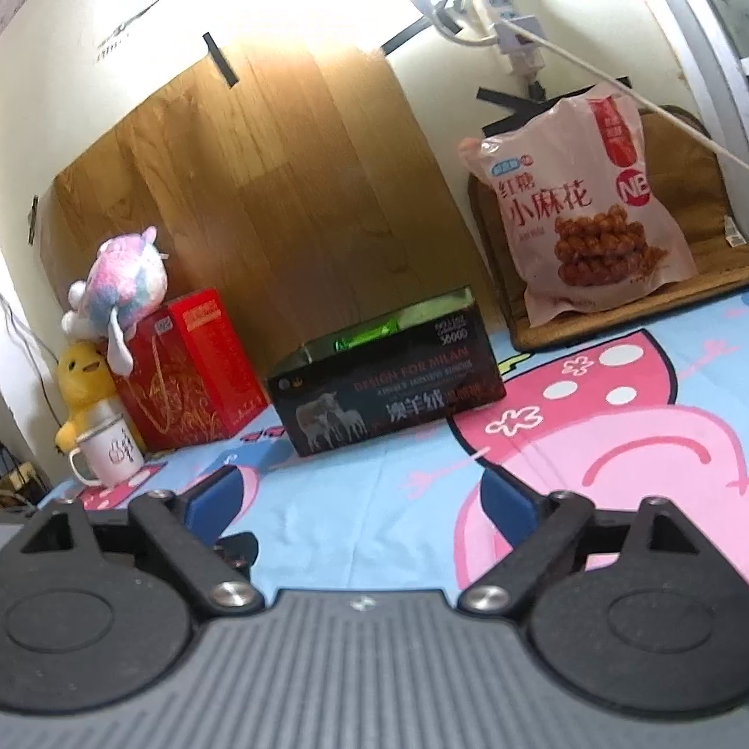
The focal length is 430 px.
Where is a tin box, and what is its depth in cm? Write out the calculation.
Position in the image: (387, 392)
Endpoints: (277, 411), (488, 341)
Span in pixels = sqrt((488 - 277)^2 + (411 - 341)^2) = 222 px
Actual span ≈ 19.9 cm
Distance from the camera = focal length * actual span / span in pixels = 430 * 19.9 / 222 = 38.5 cm
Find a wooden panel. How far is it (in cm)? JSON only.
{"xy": [267, 190], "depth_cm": 55.3}
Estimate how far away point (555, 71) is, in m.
0.417
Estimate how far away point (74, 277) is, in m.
0.693
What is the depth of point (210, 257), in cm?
61.8
